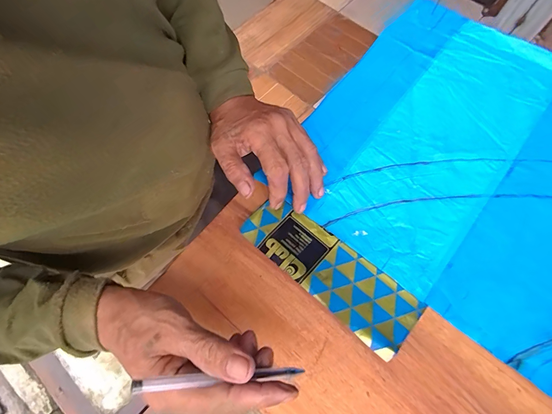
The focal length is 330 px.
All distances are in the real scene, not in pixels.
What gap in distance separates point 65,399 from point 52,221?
1.32m

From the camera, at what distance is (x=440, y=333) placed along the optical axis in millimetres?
339

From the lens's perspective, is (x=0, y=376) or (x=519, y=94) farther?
(x=0, y=376)

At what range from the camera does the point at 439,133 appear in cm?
42.8

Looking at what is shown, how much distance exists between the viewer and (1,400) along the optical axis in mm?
1223

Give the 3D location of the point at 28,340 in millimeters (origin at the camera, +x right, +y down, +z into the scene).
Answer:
(-198, 107, 253)

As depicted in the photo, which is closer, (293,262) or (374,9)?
(293,262)

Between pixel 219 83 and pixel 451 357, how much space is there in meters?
0.37

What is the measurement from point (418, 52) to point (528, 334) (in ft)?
1.23

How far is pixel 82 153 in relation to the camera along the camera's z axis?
22.8 cm

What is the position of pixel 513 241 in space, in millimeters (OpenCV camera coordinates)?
(261, 38, 370)

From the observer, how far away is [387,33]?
492mm

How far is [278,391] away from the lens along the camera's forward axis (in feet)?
0.74

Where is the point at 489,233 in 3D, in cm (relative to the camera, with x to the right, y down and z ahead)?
(23.7, 2.9, 37.4)

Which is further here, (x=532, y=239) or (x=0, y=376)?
(x=0, y=376)

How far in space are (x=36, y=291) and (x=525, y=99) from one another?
0.59 metres

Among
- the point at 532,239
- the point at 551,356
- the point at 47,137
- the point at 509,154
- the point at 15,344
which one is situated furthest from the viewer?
the point at 509,154

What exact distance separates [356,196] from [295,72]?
140.7 centimetres

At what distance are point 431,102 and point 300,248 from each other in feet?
0.89

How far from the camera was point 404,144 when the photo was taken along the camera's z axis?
42.0 cm

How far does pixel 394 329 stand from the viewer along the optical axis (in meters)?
0.33

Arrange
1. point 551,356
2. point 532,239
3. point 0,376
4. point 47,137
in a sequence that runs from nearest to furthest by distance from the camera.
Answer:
point 47,137 → point 551,356 → point 532,239 → point 0,376

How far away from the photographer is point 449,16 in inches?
19.64
